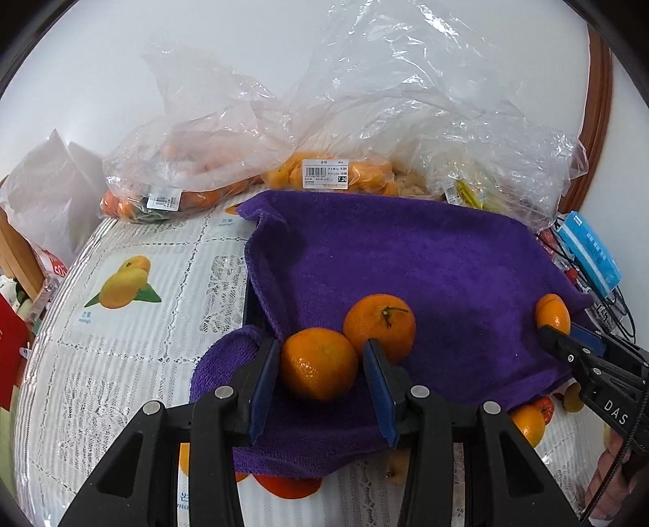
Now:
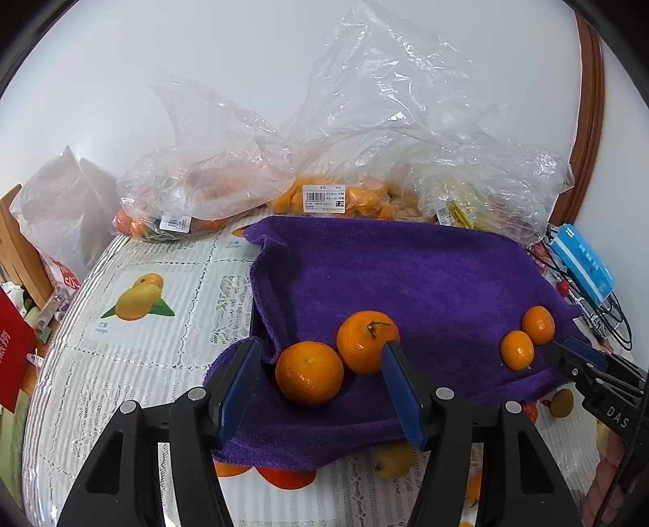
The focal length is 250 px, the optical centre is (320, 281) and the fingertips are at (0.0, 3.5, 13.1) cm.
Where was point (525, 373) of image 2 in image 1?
[540, 365]
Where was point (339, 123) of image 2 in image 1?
[346, 87]
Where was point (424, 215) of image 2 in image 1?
[432, 194]
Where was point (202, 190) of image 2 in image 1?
[192, 160]
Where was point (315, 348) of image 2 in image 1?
[328, 336]
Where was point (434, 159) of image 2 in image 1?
[444, 135]
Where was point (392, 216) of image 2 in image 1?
[398, 193]
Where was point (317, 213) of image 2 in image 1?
[318, 189]
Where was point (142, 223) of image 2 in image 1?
[129, 203]
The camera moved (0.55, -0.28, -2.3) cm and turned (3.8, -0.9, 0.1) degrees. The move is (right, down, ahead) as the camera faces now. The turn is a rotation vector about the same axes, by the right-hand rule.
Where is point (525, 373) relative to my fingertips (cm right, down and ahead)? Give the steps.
Match in image 1: (540, 365)
Lens distortion: too large to triangulate
Depth by eye ≈ 16.0 cm
Right of the camera ≈ 19.0 cm
Down from the camera ≈ 8.5 cm
From the fingertips = (right, down, depth) − fingertips = (19.0, 8.5, 16.0) − (0.0, 3.5, 13.1) = (19.0, 5.0, 2.9) cm
Is that point where the fingertips would close? no
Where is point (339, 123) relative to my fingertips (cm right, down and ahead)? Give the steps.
Match in image 1: (346, 87)
Lens distortion: too large to triangulate
Depth by eye ≈ 16.5 cm
Right of the camera ≈ 1.5 cm
Down from the camera ≈ -12.2 cm
From the fingertips = (right, down, depth) − fingertips = (1.5, -12.2, 16.5) − (0.0, 3.5, 13.1) = (1.5, -15.7, 3.4) cm
Is that point where the fingertips would close? no
